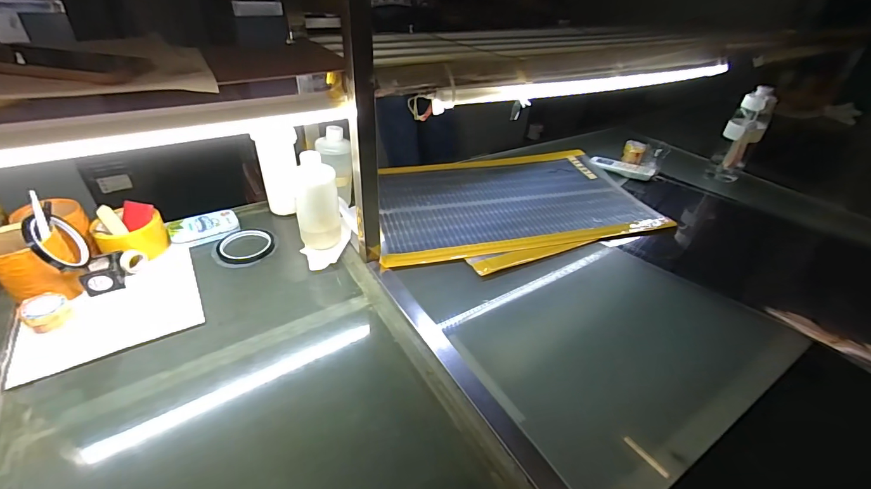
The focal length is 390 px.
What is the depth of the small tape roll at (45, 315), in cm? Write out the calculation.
Endpoints: (17, 313), (72, 313)
True size ≈ 7.4 cm
Size in pixels = 72 - 17 = 55 px
Depth = focal length · true size / size in pixels = 390 · 7.4 / 55 = 52.5 cm
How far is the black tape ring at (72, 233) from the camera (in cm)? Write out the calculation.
Endpoints: (27, 218), (86, 266)
True size ≈ 10.7 cm
Size in pixels = √((86 - 27)² + (266 - 218)²) = 76 px
Depth = focal length · true size / size in pixels = 390 · 10.7 / 76 = 54.9 cm
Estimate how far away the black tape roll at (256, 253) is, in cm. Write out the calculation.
Endpoints: (215, 250), (275, 243)
True size ≈ 10.5 cm
Size in pixels = √((275 - 215)² + (250 - 243)²) = 60 px
Depth = focal length · true size / size in pixels = 390 · 10.5 / 60 = 68.2 cm
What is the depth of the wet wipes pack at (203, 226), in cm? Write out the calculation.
Endpoints: (169, 237), (238, 219)
True size ≈ 12.7 cm
Size in pixels = √((238 - 169)² + (237 - 219)²) = 71 px
Depth = focal length · true size / size in pixels = 390 · 12.7 / 71 = 69.8 cm
